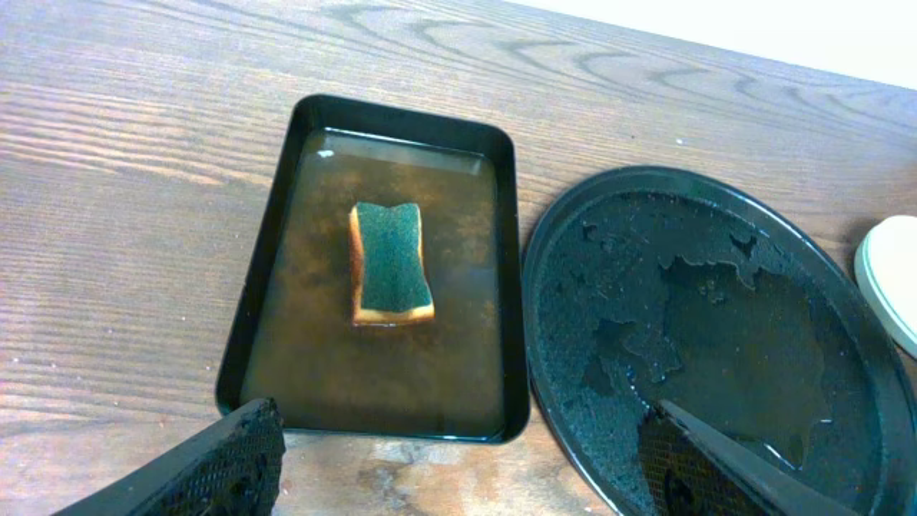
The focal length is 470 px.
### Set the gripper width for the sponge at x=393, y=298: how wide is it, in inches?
2.0in

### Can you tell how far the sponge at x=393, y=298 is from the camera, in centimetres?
31.7cm

